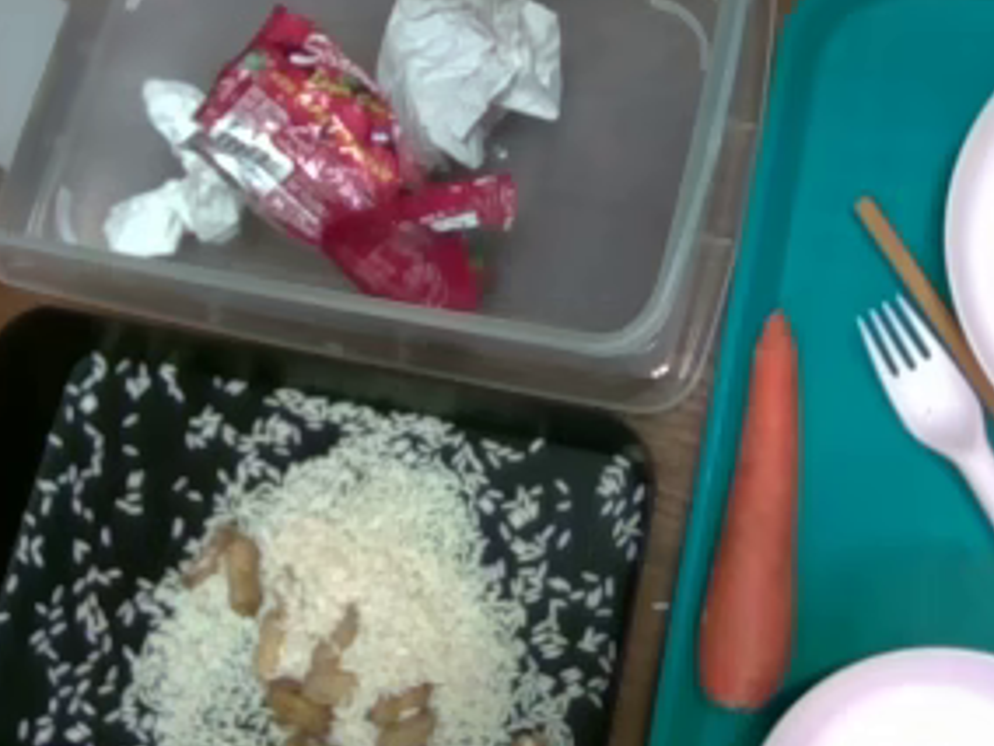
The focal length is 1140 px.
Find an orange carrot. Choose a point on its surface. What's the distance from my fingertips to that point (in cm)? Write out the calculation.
Where the fingertips would meet: pixel (504, 658), depth ≈ 9.5 cm
Orange carrot: pixel (757, 555), depth ≈ 36.8 cm
Forward = object depth − fingertip depth = 36.8 − 9.5 = 27.3 cm
Right of the fingertips ≈ 7.9 cm
Down from the fingertips ≈ 6.3 cm
Total distance = √(forward² + right² + down²) = √(27.3² + 7.9² + 6.3²) = 29.1 cm
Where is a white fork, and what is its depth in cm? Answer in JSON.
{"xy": [925, 390], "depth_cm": 38.4}
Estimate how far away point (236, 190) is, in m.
0.428
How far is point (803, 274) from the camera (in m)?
0.413
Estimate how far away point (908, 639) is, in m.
0.368
